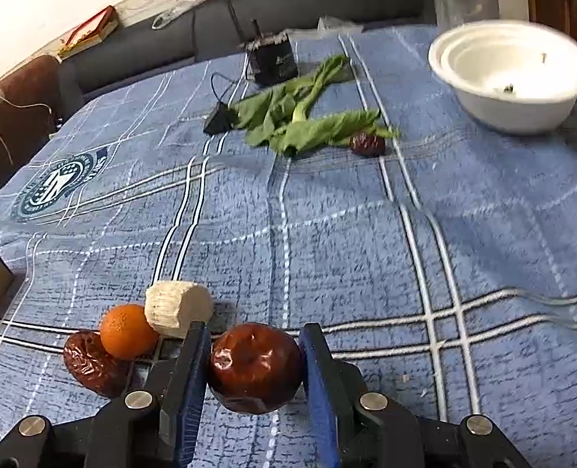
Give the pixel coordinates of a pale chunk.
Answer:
(177, 308)

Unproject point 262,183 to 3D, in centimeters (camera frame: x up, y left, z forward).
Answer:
(3.5, 1.8, 24.5)

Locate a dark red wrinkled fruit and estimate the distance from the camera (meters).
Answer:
[254, 368], 0.097 meters

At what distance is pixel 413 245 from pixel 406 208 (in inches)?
0.99

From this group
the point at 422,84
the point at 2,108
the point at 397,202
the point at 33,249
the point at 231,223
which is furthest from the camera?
the point at 2,108

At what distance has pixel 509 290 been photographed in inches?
5.37

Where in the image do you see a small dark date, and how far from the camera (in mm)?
(366, 144), 252 mm

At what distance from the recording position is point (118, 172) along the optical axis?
0.34 meters

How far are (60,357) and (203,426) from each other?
115 millimetres

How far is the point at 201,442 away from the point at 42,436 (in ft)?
0.31

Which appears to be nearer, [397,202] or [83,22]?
[397,202]

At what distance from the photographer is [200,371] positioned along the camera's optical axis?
3.62 inches

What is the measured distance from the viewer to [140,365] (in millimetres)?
169

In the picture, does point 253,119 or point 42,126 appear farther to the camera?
point 42,126

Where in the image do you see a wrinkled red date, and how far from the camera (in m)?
(94,364), 0.154 m

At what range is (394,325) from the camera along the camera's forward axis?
157 mm

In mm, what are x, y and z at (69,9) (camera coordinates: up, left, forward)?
(1156, 1065, 1286)

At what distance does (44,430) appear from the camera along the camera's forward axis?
0.185 ft

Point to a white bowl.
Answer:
(513, 82)

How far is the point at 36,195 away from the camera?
376 millimetres

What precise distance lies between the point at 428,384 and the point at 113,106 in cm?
61.2

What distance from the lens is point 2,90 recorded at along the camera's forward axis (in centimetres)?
117.2
